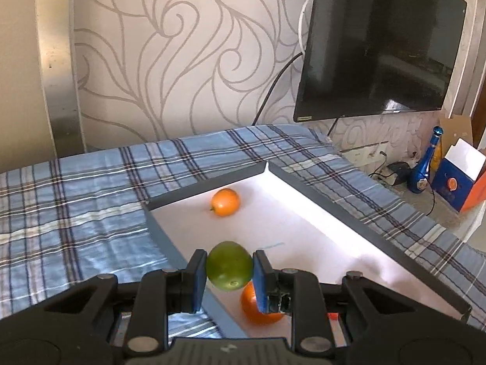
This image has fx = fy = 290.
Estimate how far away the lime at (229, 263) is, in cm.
14.8
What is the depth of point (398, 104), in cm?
83.6
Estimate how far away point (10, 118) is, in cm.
37.1
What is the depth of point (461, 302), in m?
0.194
